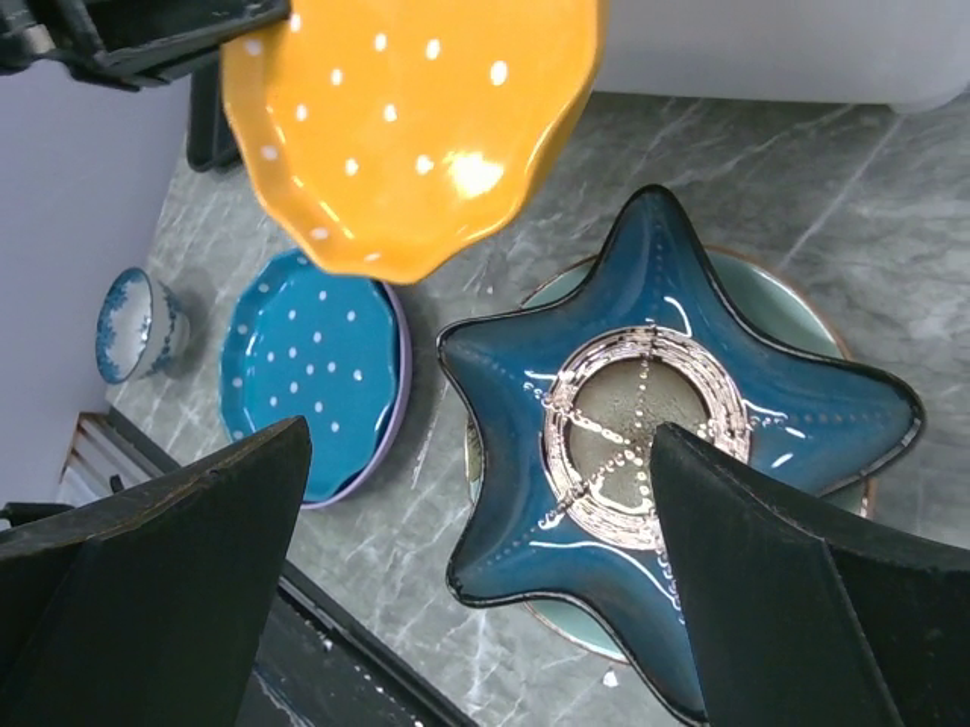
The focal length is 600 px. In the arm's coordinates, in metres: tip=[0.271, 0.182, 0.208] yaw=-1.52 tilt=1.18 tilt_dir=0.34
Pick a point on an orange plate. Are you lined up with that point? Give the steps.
Orange plate: pixel (399, 124)
Spot straight below the gripper: (713, 462)
Error right in the picture ≈ -0.062 m
Error up in the picture ≈ 0.127 m
Picture right, in the arm's axes = (cos(yaw), sin(yaw)) = (cos(-1.52), sin(-1.52)) = (0.051, -0.999)
Picture up, in the arm's axes = (-sin(yaw), cos(yaw)) = (0.999, 0.051)
Move = error right × picture right + error up × picture up = -0.062 × (0.051, -0.999) + 0.127 × (0.999, 0.051) = (0.124, 0.068) m
Target = tip + move = (0.271, 0.182) + (0.124, 0.068) = (0.395, 0.250) m
Length of the move = √(0.124² + 0.068²) = 0.141 m
Lined up (within 0.02 m)? 0.141 ≥ 0.02, so no
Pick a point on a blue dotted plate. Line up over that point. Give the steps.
Blue dotted plate: pixel (311, 340)
Spot straight below the gripper: (713, 462)
Error right in the picture ≈ -0.290 m
Error up in the picture ≈ 0.101 m
Picture right, in the arm's axes = (cos(yaw), sin(yaw)) = (cos(-1.52), sin(-1.52)) = (0.051, -0.999)
Picture up, in the arm's axes = (-sin(yaw), cos(yaw)) = (0.999, 0.051)
Move = error right × picture right + error up × picture up = -0.290 × (0.051, -0.999) + 0.101 × (0.999, 0.051) = (0.086, 0.295) m
Target = tip + move = (0.271, 0.182) + (0.086, 0.295) = (0.357, 0.477) m
Length of the move = √(0.086² + 0.295²) = 0.307 m
Lined up already (within 0.02 m)? 0.307 ≥ 0.02, so no
